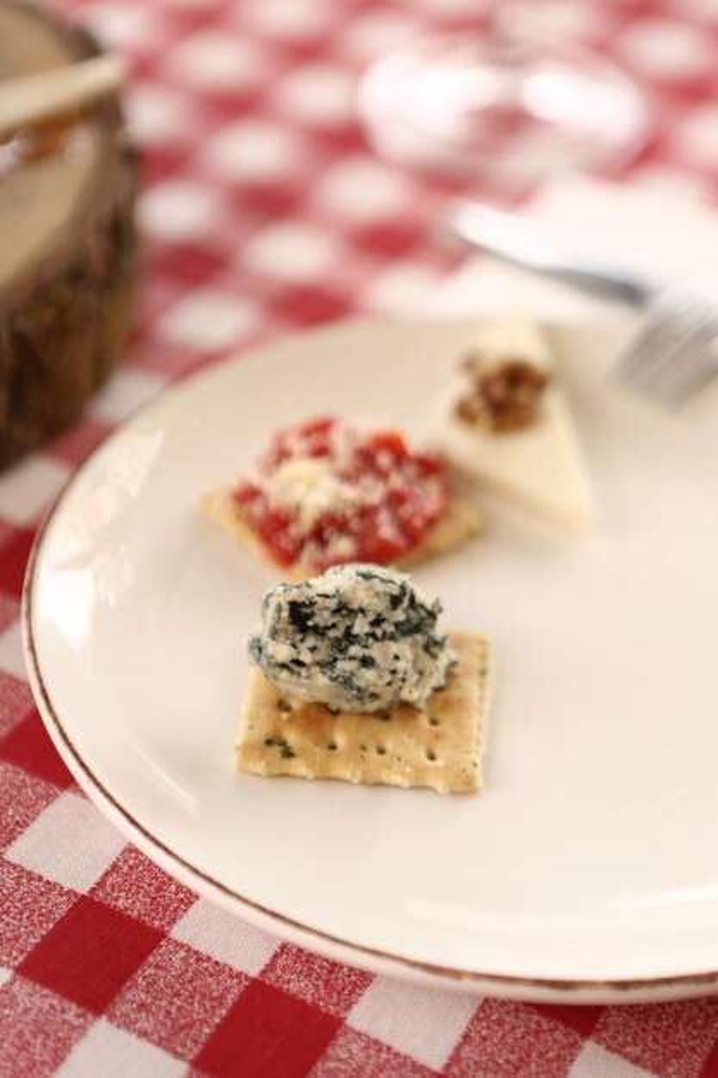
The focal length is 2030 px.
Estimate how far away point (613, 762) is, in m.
0.43
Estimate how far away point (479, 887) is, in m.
0.40
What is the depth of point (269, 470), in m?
0.49
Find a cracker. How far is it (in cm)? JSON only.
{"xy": [424, 550], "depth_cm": 47.9}
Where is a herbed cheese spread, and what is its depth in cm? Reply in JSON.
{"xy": [352, 639], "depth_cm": 42.8}
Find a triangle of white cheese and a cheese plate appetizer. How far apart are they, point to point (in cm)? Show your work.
Triangle of white cheese: at (527, 448), depth ≈ 50.4 cm
Cheese plate appetizer: at (341, 501), depth ≈ 47.8 cm
Offset across the image ≈ 4.8 cm
Depth offset = 50.4 - 47.8 = 2.6 cm
Total distance = √(offset across the image² + depth offset²) = √(4.8² + 2.6²) = 5.5 cm
